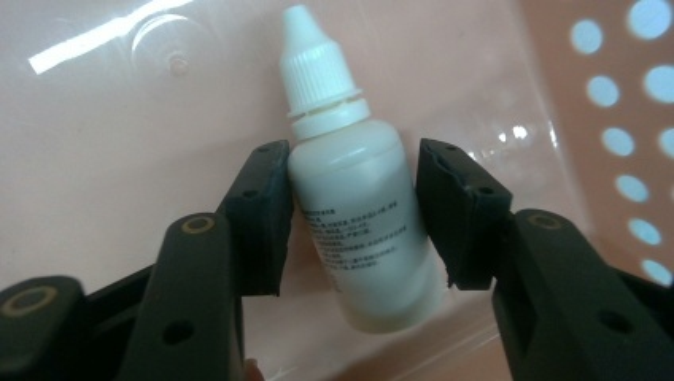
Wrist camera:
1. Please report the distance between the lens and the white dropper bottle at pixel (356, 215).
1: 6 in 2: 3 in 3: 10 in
2: 3 in
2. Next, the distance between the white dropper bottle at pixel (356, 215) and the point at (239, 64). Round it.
2 in
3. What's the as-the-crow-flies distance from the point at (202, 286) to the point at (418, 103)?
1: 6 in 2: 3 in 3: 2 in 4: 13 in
2: 3 in
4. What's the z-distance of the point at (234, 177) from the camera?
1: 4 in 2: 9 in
1: 4 in
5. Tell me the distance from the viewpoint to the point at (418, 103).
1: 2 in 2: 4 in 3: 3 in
2: 4 in
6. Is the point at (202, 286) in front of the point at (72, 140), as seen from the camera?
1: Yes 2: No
1: Yes
